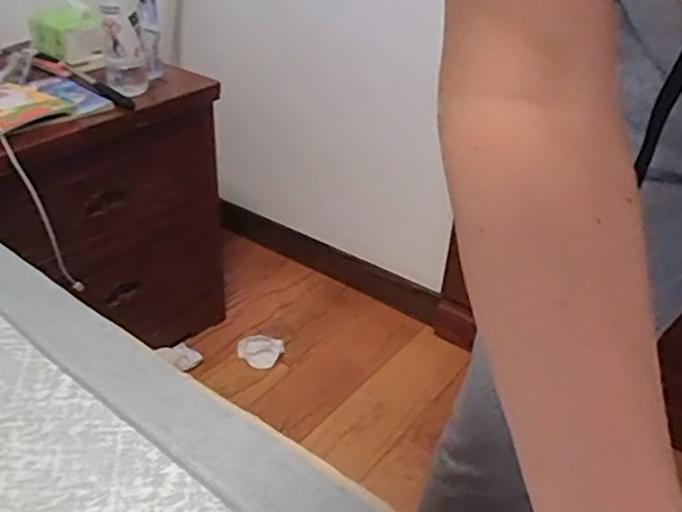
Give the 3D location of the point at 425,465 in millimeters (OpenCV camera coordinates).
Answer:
(142, 353, 1105)

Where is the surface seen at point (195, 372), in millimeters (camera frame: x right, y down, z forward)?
(-288, 231, 1268)

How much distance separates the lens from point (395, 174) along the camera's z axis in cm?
131.5

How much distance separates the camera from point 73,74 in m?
1.14

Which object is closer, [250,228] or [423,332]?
[423,332]

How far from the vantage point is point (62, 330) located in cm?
53.3

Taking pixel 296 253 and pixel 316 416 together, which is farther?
pixel 296 253

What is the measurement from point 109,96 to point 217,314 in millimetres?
517

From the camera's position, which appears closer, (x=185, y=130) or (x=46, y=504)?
(x=46, y=504)

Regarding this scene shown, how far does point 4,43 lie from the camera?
1.25 meters

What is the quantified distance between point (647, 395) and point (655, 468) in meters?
0.03

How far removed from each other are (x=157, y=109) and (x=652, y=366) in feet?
3.10

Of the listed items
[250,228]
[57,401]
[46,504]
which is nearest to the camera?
[46,504]

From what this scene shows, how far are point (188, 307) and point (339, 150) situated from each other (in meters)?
0.43

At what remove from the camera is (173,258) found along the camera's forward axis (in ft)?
3.96

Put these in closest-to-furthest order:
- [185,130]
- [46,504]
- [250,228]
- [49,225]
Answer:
[46,504], [49,225], [185,130], [250,228]

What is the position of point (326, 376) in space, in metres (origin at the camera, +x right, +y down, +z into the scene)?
(-0.028, 0.236, 1.270)

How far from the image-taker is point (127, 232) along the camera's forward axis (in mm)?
1104

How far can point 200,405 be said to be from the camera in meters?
0.47

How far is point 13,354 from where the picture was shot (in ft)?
1.65

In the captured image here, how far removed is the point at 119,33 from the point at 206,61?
30.2 centimetres

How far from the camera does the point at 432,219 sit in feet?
4.41

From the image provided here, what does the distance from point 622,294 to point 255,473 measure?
265mm
